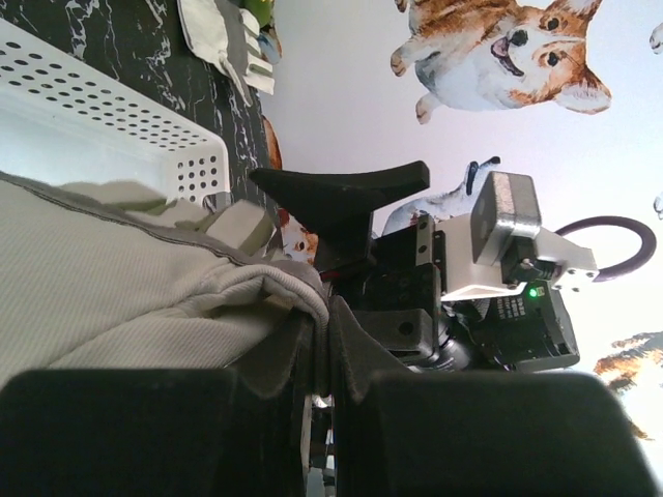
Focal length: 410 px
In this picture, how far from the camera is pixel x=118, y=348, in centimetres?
Roughly 11.2 cm.
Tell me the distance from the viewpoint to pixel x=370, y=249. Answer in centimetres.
Around 28.4 cm.
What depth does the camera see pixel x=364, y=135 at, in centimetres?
I'd say 78.1 cm.
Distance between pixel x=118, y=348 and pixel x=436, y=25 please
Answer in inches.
Somewhere around 30.5 in.
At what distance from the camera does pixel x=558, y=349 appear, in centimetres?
It's about 25.8 cm away.
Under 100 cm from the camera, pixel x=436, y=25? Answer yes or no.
yes
